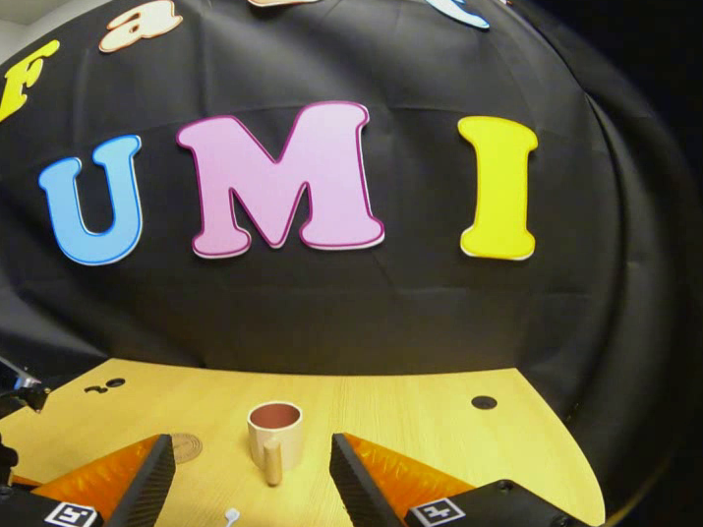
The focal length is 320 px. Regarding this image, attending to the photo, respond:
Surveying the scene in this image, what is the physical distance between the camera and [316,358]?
654 mm

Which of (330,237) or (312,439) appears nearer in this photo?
(312,439)

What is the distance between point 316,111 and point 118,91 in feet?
1.460

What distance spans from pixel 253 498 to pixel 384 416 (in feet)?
0.914

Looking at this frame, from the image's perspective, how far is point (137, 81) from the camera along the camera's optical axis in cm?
46.9

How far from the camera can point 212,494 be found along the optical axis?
27.9 centimetres

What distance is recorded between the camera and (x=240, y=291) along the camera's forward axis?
23.42 inches

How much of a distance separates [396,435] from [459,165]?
1.767 feet

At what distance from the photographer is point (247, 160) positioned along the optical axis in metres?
0.531

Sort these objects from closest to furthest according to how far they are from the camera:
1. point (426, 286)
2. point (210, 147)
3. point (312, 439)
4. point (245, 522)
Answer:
point (245, 522) < point (312, 439) < point (210, 147) < point (426, 286)

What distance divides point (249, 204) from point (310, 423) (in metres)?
0.454

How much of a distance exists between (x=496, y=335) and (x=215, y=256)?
2.048 feet

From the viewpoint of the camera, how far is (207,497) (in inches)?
10.63

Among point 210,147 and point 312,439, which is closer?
point 312,439

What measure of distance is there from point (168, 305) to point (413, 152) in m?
0.623

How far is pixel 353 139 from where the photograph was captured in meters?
0.542

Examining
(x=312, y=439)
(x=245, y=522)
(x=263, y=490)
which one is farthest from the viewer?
(x=312, y=439)

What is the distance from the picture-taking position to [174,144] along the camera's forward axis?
0.509 metres

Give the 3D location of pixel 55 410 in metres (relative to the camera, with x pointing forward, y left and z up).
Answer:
(0.380, 0.609, -0.355)

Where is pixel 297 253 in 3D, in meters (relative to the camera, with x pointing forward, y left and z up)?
(0.578, 0.099, 0.022)

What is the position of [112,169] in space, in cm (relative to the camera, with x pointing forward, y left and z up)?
(49.7, 46.9, 24.8)

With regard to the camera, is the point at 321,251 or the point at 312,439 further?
the point at 321,251

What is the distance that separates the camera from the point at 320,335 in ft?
2.075
